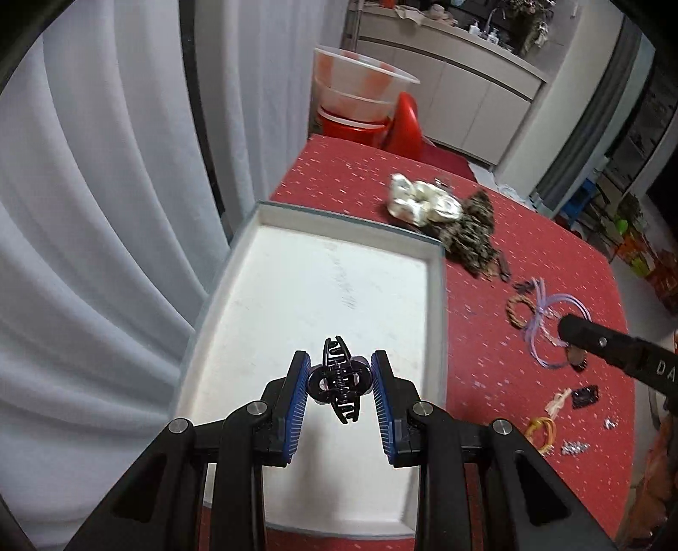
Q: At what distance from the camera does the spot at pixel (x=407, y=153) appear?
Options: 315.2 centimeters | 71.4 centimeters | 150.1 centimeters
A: 71.4 centimeters
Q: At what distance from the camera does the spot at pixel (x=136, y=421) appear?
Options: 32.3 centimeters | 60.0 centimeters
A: 32.3 centimeters
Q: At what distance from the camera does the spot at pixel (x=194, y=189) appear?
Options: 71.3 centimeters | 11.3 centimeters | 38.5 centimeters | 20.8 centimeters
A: 38.5 centimeters
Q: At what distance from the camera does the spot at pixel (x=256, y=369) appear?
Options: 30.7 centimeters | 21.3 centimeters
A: 21.3 centimeters
